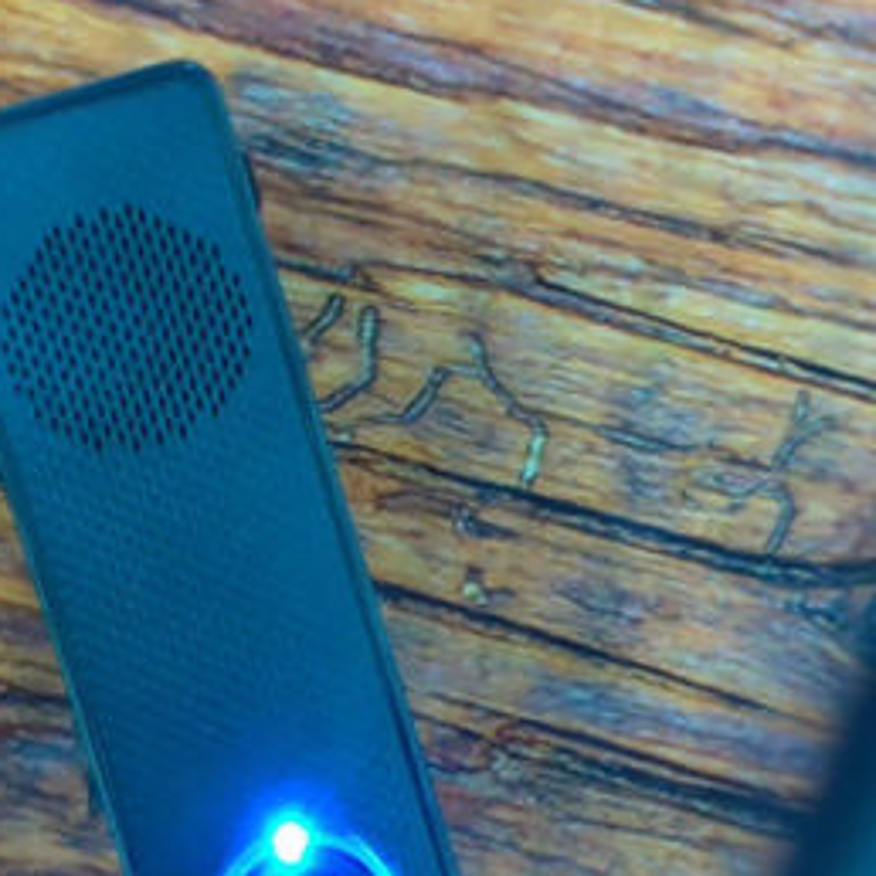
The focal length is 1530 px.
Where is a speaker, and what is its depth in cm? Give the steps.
Pixel: (83, 191)
Edge pixels: (54, 97), (272, 826)
Apparent span = sqrt((272 - 54)**2 + (826 - 97)**2) = 761 px
Physical span ~ 13.4 cm
Depth = focal length * physical span / apparent span = 1530 * 13.4 / 761 = 26.9 cm
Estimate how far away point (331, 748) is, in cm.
27.4
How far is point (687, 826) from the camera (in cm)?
34.5
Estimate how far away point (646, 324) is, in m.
0.338
